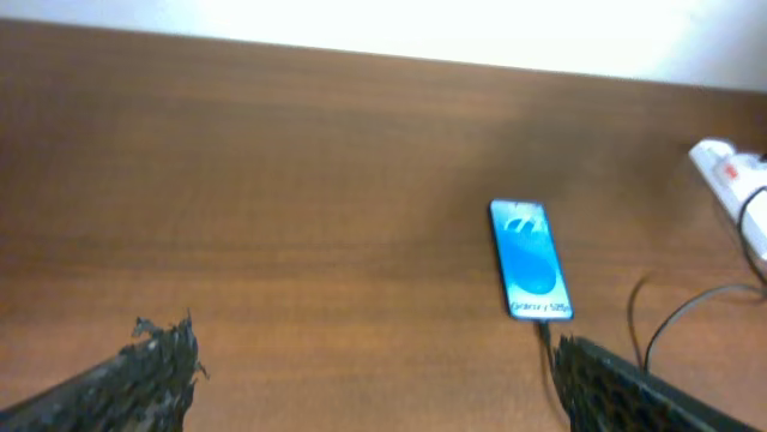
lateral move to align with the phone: Right by 6.8 in.
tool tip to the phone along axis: 12.6 in.
